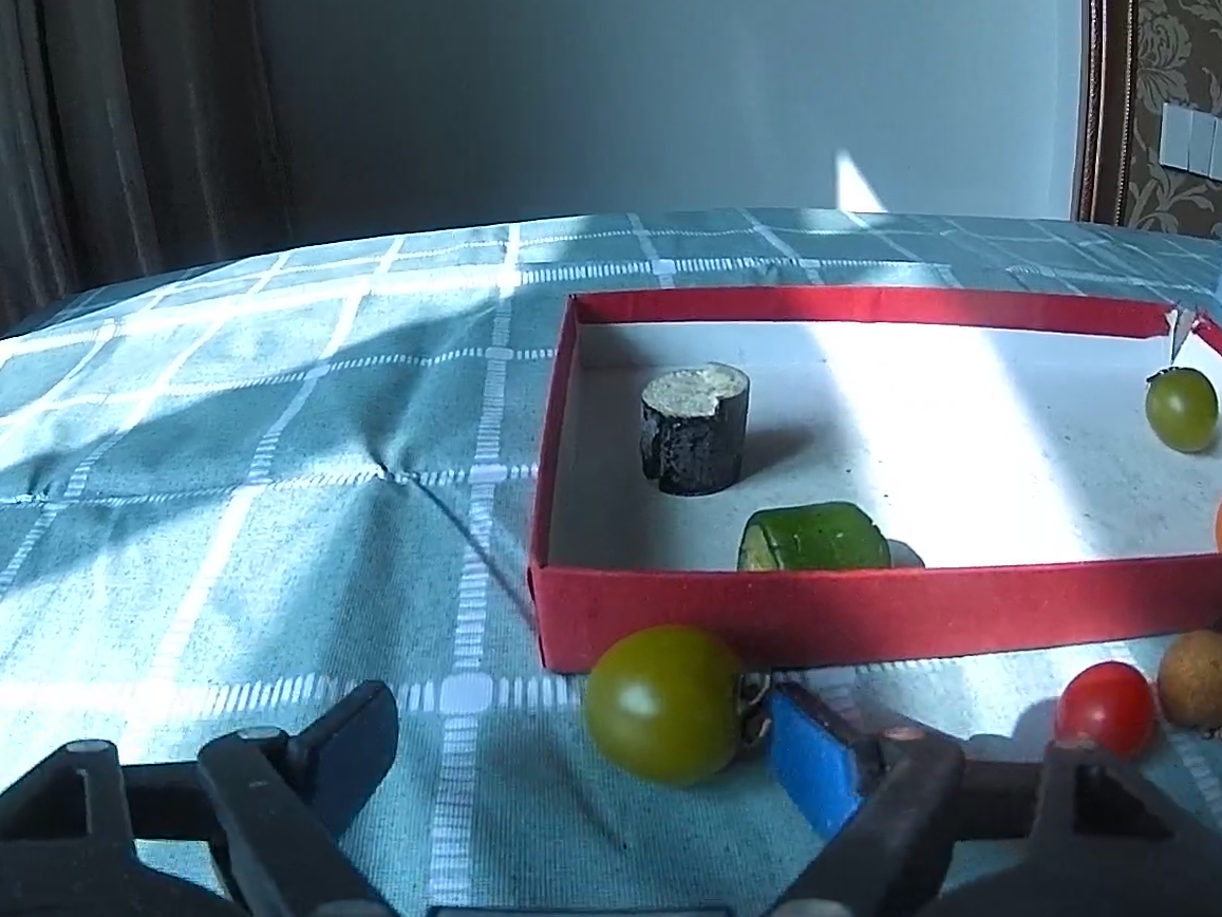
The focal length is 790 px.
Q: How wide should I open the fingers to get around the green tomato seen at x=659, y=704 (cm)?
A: 3.1 cm.
